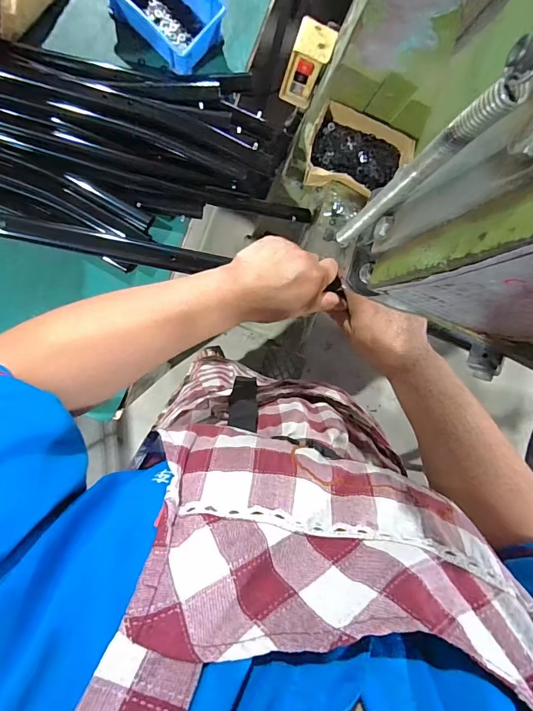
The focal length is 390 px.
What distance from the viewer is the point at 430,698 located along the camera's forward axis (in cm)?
16.3

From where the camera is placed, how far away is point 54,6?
1.783ft

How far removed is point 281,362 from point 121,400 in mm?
792

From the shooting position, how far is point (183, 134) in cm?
53.7

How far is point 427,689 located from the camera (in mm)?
166

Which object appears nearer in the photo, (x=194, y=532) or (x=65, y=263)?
(x=194, y=532)

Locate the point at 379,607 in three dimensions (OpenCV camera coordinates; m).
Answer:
(0.047, 0.106, 0.163)

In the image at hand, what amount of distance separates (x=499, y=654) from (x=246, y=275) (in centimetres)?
30.7

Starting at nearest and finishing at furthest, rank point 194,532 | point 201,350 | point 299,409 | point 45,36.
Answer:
point 194,532 → point 299,409 → point 45,36 → point 201,350

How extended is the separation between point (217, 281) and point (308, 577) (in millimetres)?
247

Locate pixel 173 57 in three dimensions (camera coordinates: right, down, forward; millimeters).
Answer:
(-130, -415, 542)

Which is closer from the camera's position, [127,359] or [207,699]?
[207,699]

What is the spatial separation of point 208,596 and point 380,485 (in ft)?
0.419

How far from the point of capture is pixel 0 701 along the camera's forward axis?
0.134 metres

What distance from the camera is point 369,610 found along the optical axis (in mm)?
163

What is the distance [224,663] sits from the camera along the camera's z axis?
0.508 feet

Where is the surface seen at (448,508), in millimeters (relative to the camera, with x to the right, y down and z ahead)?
(117, 98, 250)

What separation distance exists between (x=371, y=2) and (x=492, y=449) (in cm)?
43.6

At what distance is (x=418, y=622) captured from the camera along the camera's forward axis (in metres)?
0.156

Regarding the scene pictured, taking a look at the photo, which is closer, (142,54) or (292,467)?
(292,467)

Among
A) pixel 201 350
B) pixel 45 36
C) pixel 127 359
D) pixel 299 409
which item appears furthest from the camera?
pixel 201 350

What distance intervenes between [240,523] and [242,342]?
1.233 meters

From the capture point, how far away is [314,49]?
0.512 m
